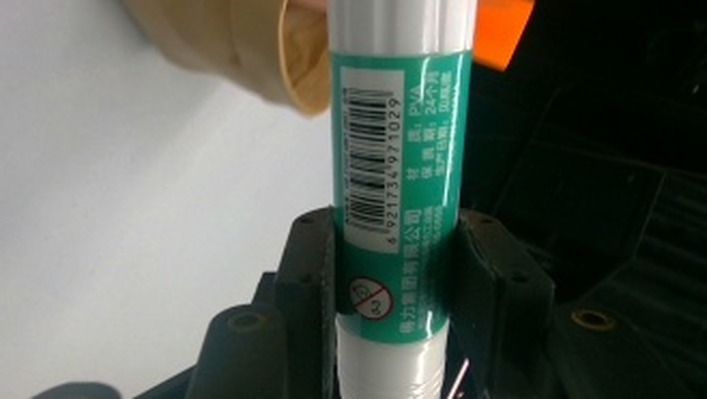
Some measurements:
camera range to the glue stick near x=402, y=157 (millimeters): 81
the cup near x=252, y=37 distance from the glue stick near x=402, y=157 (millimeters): 78
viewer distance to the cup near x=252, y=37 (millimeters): 136
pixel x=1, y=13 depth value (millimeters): 137
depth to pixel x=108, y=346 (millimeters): 236
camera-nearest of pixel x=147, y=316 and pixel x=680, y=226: pixel x=147, y=316
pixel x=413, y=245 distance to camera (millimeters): 87
